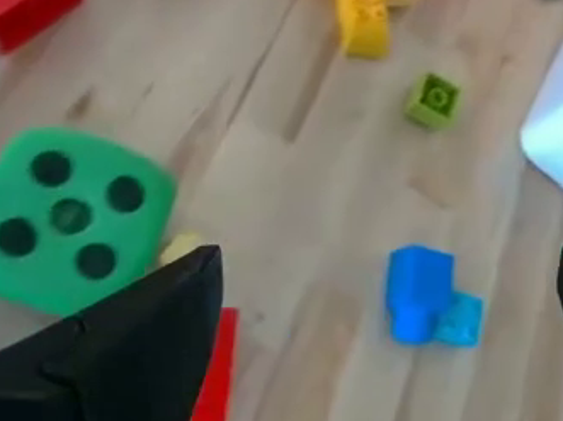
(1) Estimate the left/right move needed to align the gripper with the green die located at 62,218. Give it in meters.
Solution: 0.134 m left.
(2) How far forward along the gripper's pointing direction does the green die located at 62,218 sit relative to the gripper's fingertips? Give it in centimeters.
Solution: 12.0 cm.
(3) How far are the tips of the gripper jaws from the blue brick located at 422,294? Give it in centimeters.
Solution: 24.7 cm.
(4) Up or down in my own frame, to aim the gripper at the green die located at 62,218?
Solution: Down.
